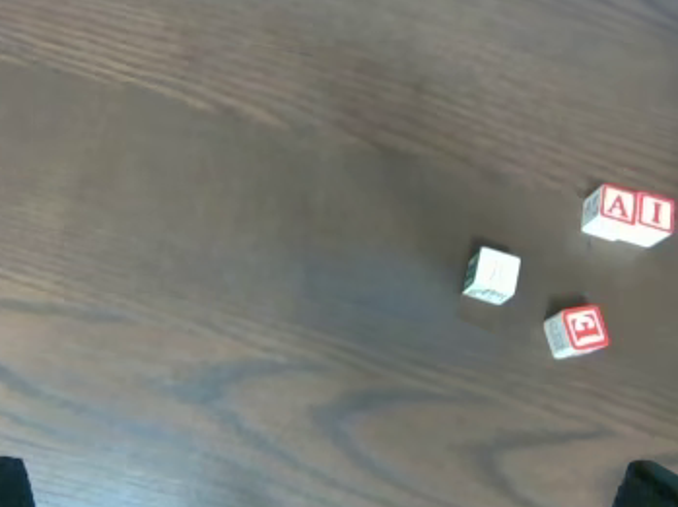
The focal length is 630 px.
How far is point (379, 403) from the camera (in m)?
0.446
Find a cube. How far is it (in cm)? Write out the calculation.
Position in the image: (492, 278)
Opposite edges: (485, 299), (501, 251)
Apparent size = √((501 − 485)² + (299 − 251)²) = 51 px
Real size ≈ 3.7 cm
Distance = focal length × real size / apparent size = 630 × 3.7 / 51 = 45.7 cm
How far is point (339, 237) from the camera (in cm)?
48.3
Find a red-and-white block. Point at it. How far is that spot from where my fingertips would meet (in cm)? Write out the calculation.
Where the fingertips would meet: at (311, 492), depth ≈ 9.5 cm
Red-and-white block: at (626, 212), depth ≈ 48.3 cm
Ahead = object depth − fingertip depth = 48.3 − 9.5 = 38.8 cm
Right of the fingertips ≈ 23.8 cm
Down from the fingertips ≈ -7.7 cm
Straight-line distance = √(ahead² + right² + down²) = √(38.8² + 23.8² + (-7.7)²) = 46.2 cm
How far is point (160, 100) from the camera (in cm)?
50.6
